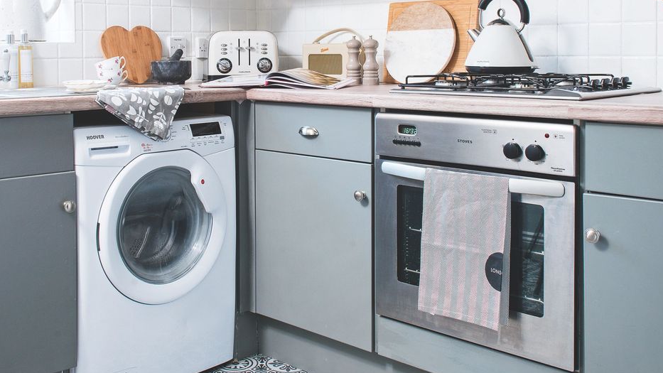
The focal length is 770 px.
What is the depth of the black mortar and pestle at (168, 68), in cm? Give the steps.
Edges: (150, 66), (191, 66)
Physical span ~ 15.3 cm
Apparent span = 191 - 150 = 41 px
Depth = focal length * physical span / apparent span = 770 * 15.3 / 41 = 287.3 cm
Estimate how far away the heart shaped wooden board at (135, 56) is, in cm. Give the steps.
Edges: (101, 51), (163, 51)
Physical span ~ 24.8 cm
Apparent span = 163 - 101 = 62 px
Depth = focal length * physical span / apparent span = 770 * 24.8 / 62 = 308.0 cm
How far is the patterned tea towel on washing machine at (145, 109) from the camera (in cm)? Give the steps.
Edges: (95, 100), (183, 96)
Physical span ~ 26.4 cm
Apparent span = sqrt((183 - 95)**2 + (100 - 96)**2) = 88 px
Depth = focal length * physical span / apparent span = 770 * 26.4 / 88 = 231.0 cm
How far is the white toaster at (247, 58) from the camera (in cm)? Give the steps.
Edges: (207, 56), (278, 49)
Physical span ~ 28.8 cm
Apparent span = sqrt((278 - 207)**2 + (56 - 49)**2) = 71 px
Depth = focal length * physical span / apparent span = 770 * 28.8 / 71 = 312.3 cm
